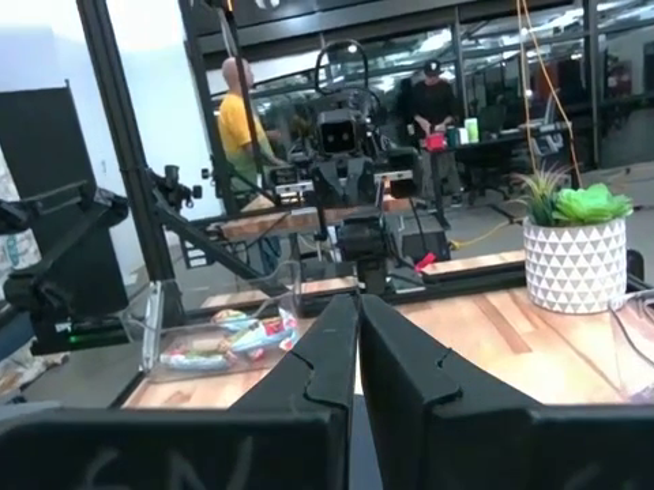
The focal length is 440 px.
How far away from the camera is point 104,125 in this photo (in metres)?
3.347

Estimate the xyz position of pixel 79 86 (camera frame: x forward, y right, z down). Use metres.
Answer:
(3.211, -1.820, -1.168)

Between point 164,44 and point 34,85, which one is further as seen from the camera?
point 164,44

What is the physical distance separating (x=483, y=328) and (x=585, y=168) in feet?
16.908

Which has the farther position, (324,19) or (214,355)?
(324,19)

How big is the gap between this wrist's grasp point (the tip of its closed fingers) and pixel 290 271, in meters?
0.654

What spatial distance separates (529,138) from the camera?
426.4 centimetres

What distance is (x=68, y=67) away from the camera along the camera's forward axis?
3161 mm

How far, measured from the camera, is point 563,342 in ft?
1.835

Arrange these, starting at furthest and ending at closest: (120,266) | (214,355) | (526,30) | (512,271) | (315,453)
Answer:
(526,30) → (120,266) → (512,271) → (214,355) → (315,453)

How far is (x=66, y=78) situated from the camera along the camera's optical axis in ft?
10.328

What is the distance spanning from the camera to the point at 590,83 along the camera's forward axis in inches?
185.70

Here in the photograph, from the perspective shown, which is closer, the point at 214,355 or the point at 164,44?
the point at 214,355

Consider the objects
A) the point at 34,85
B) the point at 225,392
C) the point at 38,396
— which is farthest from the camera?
the point at 34,85

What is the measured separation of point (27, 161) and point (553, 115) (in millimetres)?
4578

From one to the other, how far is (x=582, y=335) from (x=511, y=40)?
491.3 centimetres

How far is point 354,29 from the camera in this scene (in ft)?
15.206

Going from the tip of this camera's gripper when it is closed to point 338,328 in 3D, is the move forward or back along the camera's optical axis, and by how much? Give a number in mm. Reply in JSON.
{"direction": "back", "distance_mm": 25}

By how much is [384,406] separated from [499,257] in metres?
0.865

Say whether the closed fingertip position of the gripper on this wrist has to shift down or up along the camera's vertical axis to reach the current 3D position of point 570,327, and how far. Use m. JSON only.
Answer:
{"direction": "down", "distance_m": 0.092}

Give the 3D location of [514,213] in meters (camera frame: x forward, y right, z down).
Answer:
(4.283, 1.803, -0.309)

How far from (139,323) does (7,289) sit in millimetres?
303

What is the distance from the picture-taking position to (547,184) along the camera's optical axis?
65.4cm

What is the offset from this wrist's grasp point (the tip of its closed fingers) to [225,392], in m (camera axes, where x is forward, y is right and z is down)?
(0.470, -0.142, 0.176)

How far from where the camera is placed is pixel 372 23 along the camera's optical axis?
15.137 ft

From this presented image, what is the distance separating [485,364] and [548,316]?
0.514 feet

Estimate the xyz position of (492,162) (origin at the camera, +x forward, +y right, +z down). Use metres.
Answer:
(4.559, 1.698, -0.847)
